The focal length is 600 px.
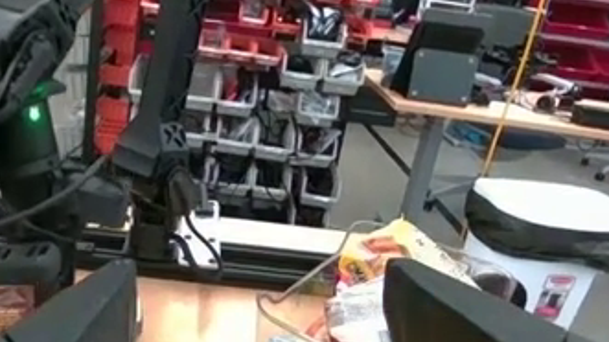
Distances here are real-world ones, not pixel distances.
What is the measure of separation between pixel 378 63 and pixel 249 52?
0.623m

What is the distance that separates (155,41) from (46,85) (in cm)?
16.6

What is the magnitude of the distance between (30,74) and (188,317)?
309mm

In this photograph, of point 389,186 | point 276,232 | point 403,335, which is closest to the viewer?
point 403,335

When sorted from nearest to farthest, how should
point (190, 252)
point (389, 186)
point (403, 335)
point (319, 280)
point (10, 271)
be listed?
1. point (403, 335)
2. point (10, 271)
3. point (319, 280)
4. point (190, 252)
5. point (389, 186)

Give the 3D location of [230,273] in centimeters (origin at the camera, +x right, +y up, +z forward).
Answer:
(-8.9, -12.0, 69.3)

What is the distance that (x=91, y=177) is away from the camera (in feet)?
1.653

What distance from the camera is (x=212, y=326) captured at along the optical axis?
61.4 centimetres

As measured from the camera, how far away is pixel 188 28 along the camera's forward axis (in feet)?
2.000

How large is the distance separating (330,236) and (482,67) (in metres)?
2.026

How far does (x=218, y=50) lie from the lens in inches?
84.83

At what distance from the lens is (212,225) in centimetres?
76.2

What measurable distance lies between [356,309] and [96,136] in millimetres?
2304

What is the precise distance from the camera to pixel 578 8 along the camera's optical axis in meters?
4.659

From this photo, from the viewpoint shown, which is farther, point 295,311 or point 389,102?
point 389,102

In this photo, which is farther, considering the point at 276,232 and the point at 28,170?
the point at 276,232

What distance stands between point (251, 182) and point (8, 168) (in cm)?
191.9

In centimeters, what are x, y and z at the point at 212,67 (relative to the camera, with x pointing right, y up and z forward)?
(-35.5, 39.4, 223.6)

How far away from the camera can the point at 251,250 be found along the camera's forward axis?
0.745 m

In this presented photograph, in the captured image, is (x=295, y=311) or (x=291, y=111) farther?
(x=291, y=111)

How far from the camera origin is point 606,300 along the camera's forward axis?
2851 mm

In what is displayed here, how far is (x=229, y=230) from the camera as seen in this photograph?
0.811 m

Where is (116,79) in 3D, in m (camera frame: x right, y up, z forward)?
(-0.869, 0.421, 2.649)
